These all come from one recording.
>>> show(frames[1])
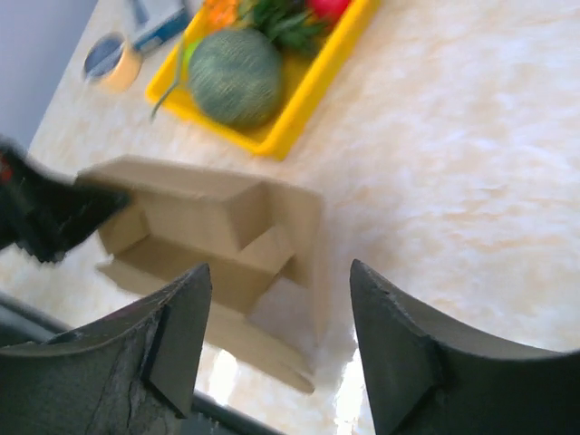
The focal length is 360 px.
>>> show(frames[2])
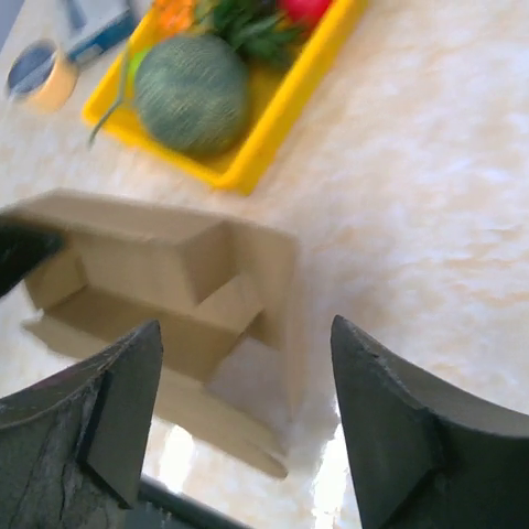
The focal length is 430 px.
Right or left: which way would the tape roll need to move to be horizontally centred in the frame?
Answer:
right
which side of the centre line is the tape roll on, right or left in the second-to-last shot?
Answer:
left
